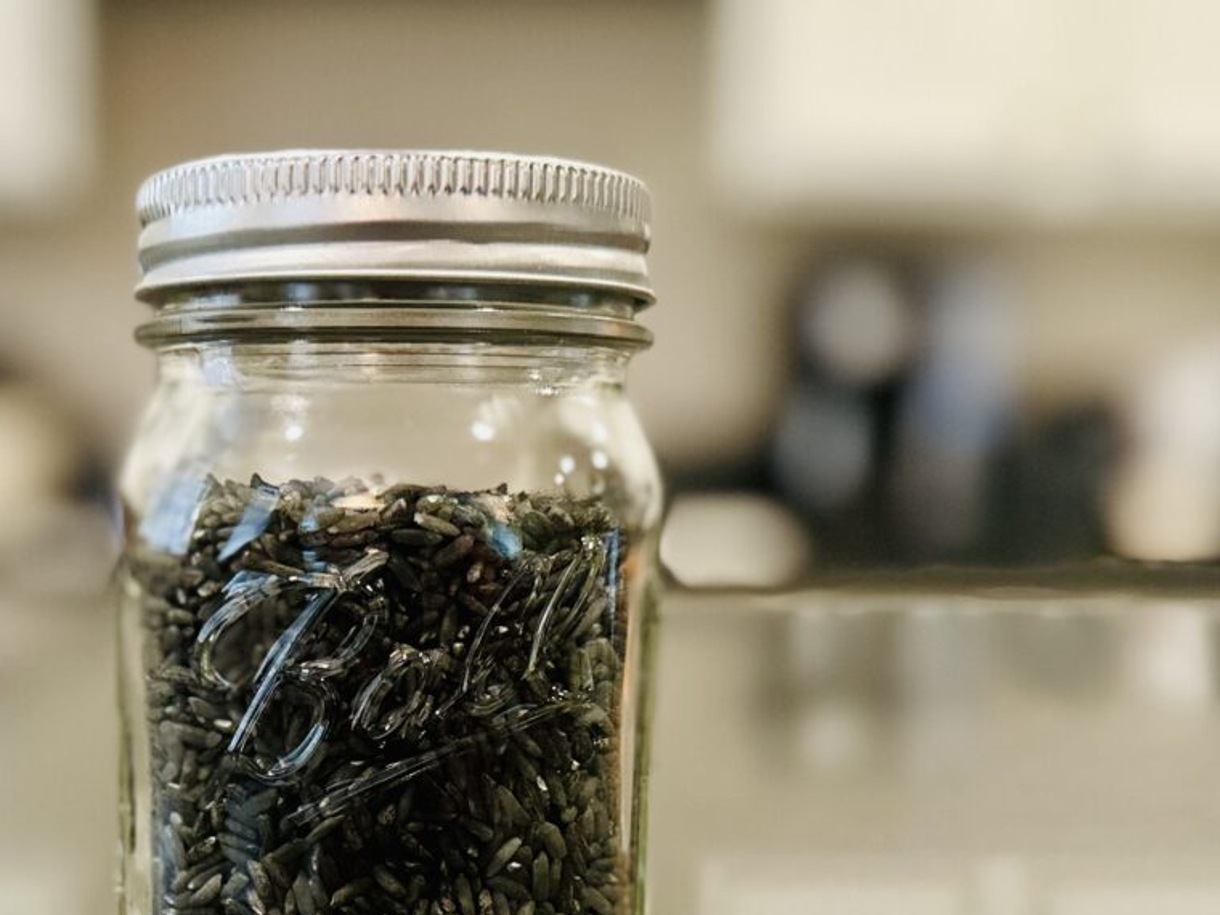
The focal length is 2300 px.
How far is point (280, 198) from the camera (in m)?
0.306
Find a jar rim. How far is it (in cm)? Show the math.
Pixel: (397, 317)
Edges: (140, 326), (649, 331)
Size in pixels = sqrt((649 - 140)**2 + (331 - 326)**2) = 509 px
Physical size ~ 7.0 cm
Distance from the camera = focal length * physical size / size in pixels = 2300 * 7.0 / 509 = 31.6 cm
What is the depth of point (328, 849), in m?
0.312
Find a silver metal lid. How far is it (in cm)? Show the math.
Pixel: (392, 219)
Edges: (140, 219), (649, 223)
Size in pixels = sqrt((649 - 140)**2 + (223 - 219)**2) = 509 px
Physical size ~ 6.8 cm
Distance from the camera = focal length * physical size / size in pixels = 2300 * 6.8 / 509 = 30.7 cm
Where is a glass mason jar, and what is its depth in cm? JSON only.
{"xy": [390, 654], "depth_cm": 30.8}
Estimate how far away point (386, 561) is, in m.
0.309
